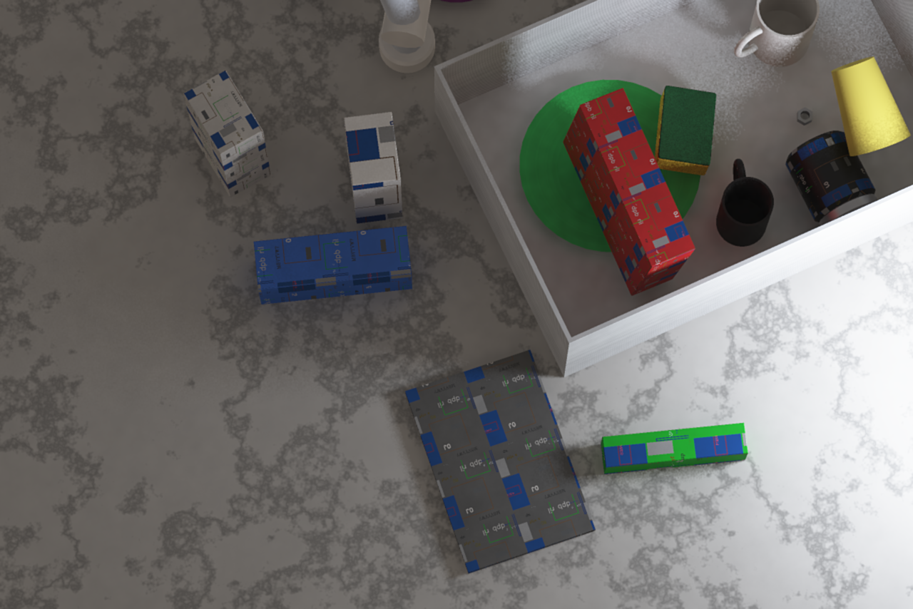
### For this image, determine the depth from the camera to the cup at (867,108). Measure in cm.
376 centimeters

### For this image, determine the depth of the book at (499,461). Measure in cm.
378 centimeters

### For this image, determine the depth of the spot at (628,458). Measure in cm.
375 centimeters

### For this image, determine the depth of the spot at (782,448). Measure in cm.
380 centimeters

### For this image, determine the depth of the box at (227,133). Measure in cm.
372 centimeters

